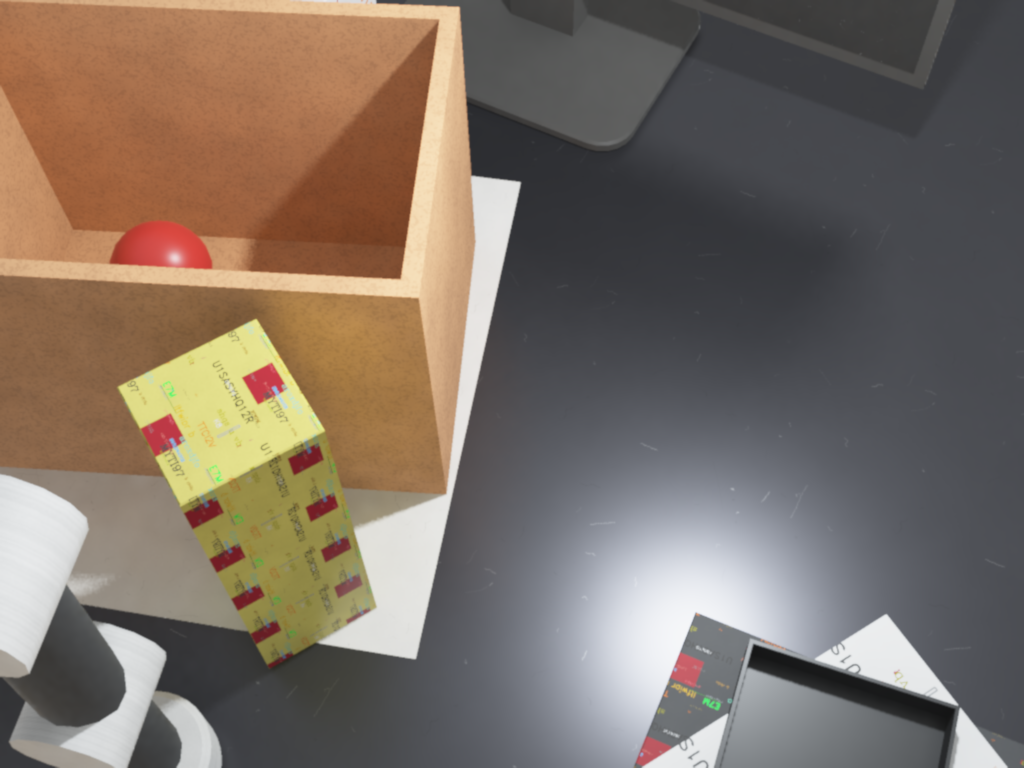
Q1. whats closer to the camera pixel column 6, row 135 or the box seen at column 256, row 488
A1. The box seen at column 256, row 488

Q2. Verify: pixel column 107, row 219 has smaller depth from the camera than pixel column 404, row 17. Reply YES or NO.
A2. NO

Q3. Depth reading at pixel column 507, row 66? Report lengths in centimetres.
A3. 100.3 centimetres

Q4. Is pixel column 112, row 706 more than 90 centimetres from where the picture was taken? Reply YES or NO.
A4. NO

Q5. In this picture, how far from the camera is pixel column 1013, row 127? Report lengths in centimetres.
A5. 97.5 centimetres

Q6. Tell me how far into the scene pixel column 373, row 271 sits, measured from the camera. Report lengths in centimetres.
A6. 91.4 centimetres

Q7. what's the real distance the box seen at column 256, row 488 to pixel column 6, row 135
Report lengths in centimetres.
A7. 36.2 centimetres

